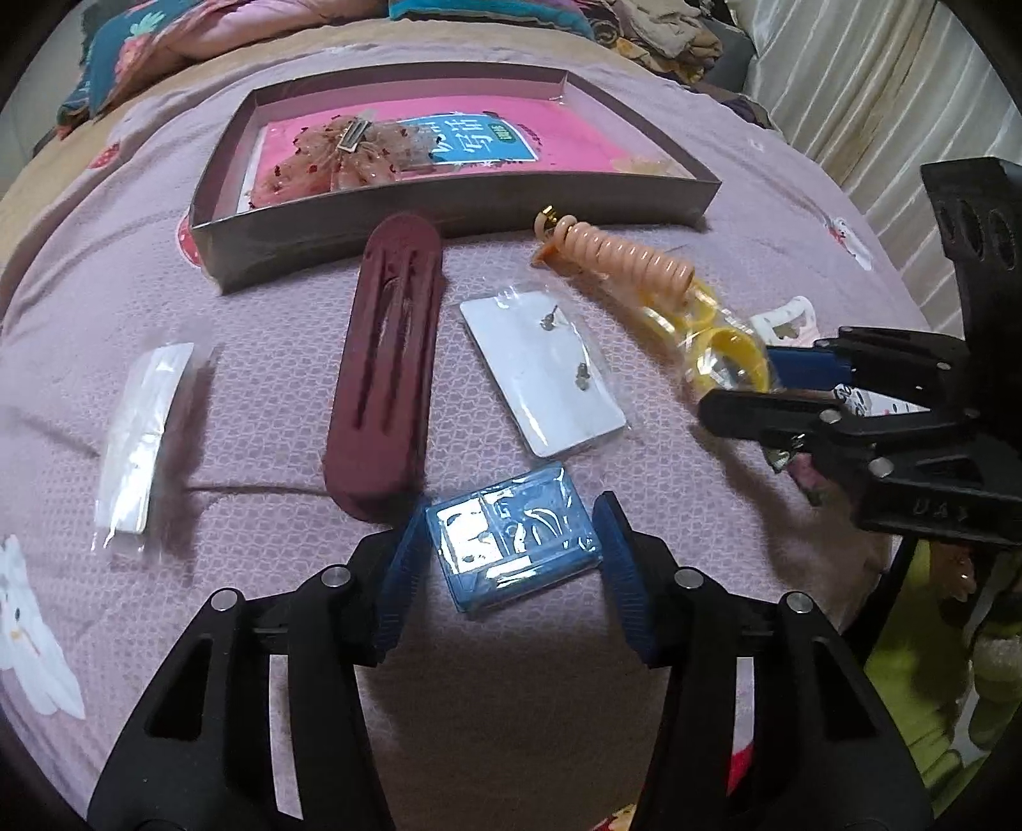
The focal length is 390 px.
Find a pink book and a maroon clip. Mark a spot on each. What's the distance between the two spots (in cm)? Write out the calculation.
Pink book: pixel (575, 128), depth ≈ 27.8 cm
Maroon clip: pixel (384, 378), depth ≈ 12.1 cm
Gap across the image ≈ 25.3 cm
Depth gap = 27.8 - 12.1 = 15.7 cm
Distance = sqrt(gap across the image^2 + depth gap^2) = sqrt(25.3^2 + 15.7^2) = 29.8 cm
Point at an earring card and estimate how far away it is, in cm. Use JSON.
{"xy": [543, 371], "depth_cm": 13.2}
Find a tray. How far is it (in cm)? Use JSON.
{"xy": [448, 211], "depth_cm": 16.0}
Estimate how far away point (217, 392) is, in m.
0.115
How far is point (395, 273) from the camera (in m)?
0.135
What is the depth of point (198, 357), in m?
0.120
